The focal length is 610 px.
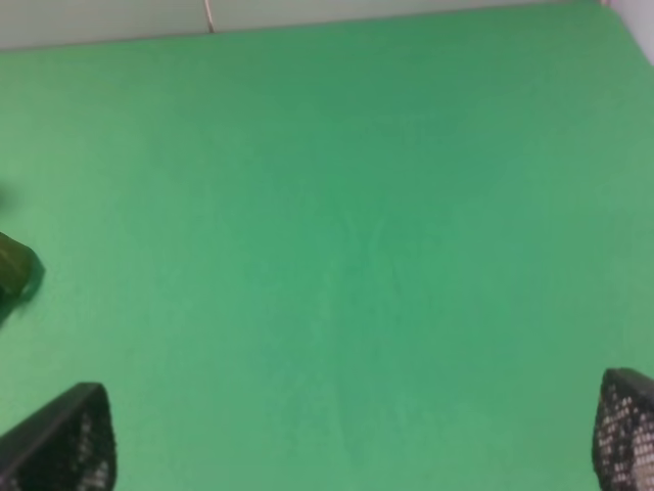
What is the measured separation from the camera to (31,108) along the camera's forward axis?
56.2 centimetres

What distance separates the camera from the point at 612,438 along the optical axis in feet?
0.34

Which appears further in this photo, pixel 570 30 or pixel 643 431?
pixel 570 30

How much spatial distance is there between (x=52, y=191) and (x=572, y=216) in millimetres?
389

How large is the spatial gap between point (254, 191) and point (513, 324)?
0.697ft

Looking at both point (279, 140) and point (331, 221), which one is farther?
point (279, 140)

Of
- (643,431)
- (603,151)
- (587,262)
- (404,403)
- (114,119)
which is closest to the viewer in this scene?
(643,431)

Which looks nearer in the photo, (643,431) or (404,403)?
(643,431)

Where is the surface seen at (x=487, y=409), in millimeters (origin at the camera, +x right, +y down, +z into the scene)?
(89, 88, 340)

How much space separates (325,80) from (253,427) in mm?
335

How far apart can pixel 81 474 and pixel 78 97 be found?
0.54 meters

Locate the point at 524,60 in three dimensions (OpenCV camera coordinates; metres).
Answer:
(0.180, -0.169, 0.559)

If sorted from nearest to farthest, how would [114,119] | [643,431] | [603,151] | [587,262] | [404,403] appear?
[643,431] < [404,403] < [587,262] < [603,151] < [114,119]

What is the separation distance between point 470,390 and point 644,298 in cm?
12.9

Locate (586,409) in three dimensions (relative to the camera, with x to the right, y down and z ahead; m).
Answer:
(0.141, 0.087, 0.337)

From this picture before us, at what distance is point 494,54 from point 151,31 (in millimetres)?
333

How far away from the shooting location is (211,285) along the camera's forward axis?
16.21 inches

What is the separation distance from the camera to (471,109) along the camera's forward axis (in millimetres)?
517

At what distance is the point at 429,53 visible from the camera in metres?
0.58

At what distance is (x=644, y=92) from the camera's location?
517mm

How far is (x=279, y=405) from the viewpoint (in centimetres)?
35.0

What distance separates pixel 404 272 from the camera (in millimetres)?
408

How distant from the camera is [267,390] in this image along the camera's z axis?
1.172 ft
